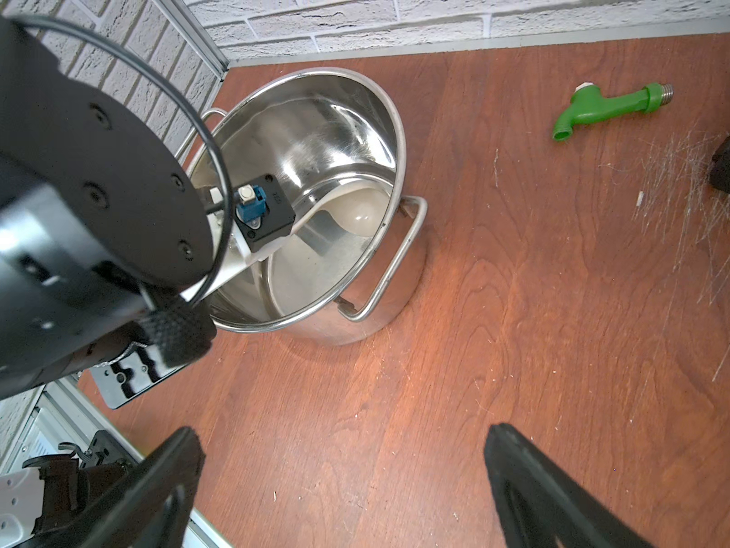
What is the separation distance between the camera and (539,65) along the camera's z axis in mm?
429

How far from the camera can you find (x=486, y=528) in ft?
0.984

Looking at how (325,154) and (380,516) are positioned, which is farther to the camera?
(325,154)

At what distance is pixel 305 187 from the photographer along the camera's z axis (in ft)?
1.508

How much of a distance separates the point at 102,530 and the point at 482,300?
35.6 centimetres

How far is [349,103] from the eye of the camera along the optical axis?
0.362 m

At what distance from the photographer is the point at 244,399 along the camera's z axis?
0.423 m

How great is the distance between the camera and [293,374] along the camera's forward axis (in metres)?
0.411

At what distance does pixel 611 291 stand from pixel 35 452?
91.0cm

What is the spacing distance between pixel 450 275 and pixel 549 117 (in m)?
0.229

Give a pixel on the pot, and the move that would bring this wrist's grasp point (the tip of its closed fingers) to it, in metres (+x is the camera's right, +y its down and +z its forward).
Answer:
(325,123), offset (-0.048, -0.235, 0.306)

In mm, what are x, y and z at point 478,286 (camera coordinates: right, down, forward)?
(131, 13, 368)

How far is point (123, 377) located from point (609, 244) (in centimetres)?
44.4

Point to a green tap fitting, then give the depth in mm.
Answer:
(604,109), 364 mm

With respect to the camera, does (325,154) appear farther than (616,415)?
Yes

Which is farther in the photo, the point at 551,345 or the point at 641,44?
the point at 641,44

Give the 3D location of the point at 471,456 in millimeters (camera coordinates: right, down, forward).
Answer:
(106, 171, 320)

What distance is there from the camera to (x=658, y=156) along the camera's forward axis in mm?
349

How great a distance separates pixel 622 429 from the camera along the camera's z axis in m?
0.292
